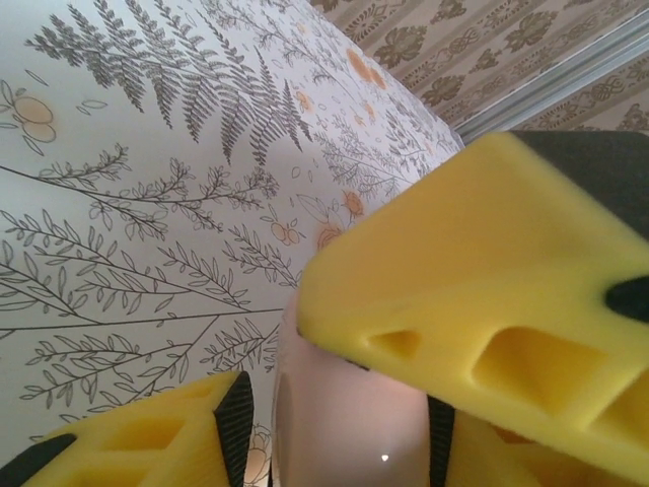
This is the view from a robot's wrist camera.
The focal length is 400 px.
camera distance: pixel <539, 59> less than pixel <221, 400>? no
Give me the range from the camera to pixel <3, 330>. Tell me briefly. Maybe 9.6 cm.
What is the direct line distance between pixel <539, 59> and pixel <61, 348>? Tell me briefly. roughly 72.3 cm
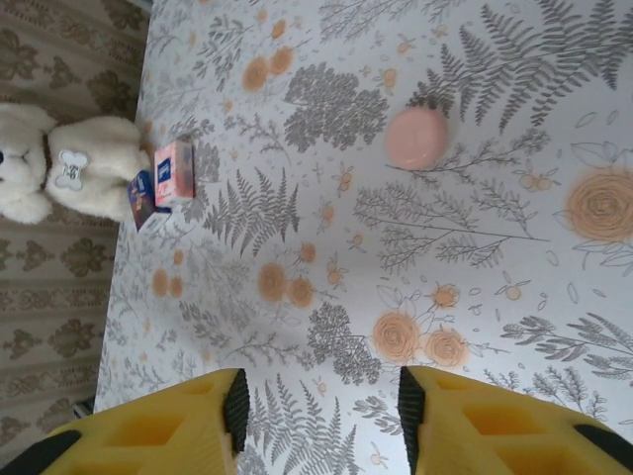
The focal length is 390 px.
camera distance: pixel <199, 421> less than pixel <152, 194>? yes
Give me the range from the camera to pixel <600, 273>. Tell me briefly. Maybe 23.6 cm.
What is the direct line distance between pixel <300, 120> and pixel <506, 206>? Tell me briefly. roughly 22.0 cm
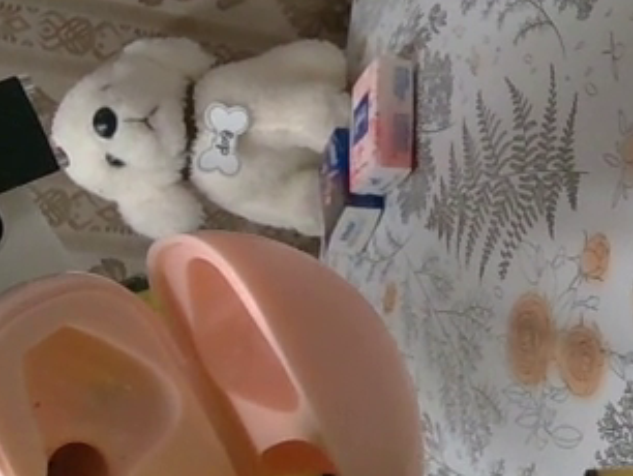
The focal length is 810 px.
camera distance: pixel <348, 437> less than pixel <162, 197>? yes
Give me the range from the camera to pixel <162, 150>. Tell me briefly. Maybe 60.9 cm.
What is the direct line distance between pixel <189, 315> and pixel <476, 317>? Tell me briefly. roughly 30.8 cm
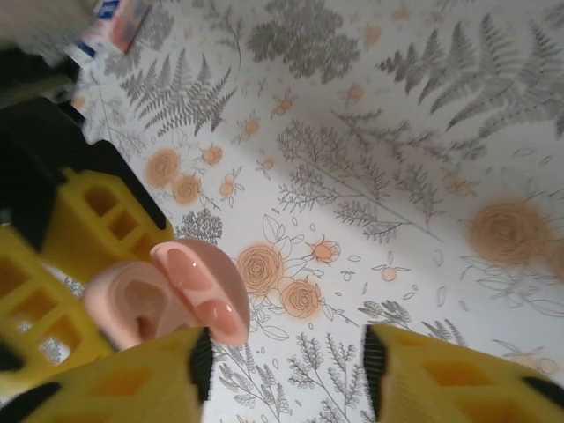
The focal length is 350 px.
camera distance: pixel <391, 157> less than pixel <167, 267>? no
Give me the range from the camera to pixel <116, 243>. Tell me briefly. Maybe 11.6 cm.
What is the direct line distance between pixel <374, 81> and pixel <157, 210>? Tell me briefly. roughly 22.1 cm
